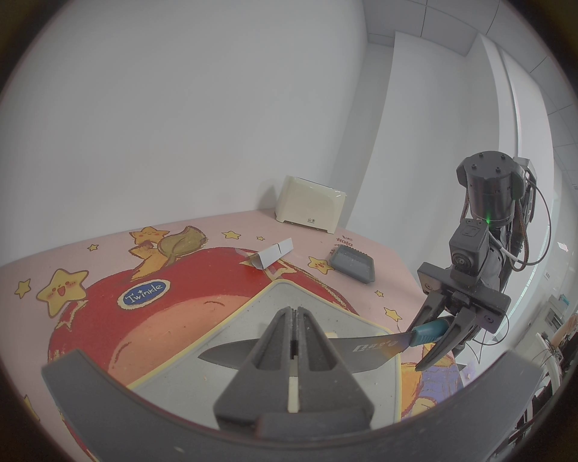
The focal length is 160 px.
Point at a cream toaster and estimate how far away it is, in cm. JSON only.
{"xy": [309, 204], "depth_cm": 52.5}
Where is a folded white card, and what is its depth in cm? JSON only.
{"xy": [271, 254], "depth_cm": 27.1}
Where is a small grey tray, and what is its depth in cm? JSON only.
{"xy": [352, 263], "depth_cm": 35.8}
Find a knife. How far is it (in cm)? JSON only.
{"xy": [361, 349], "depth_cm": 8.6}
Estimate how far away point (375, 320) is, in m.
0.196
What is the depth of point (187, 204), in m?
0.322
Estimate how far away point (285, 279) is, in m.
0.235
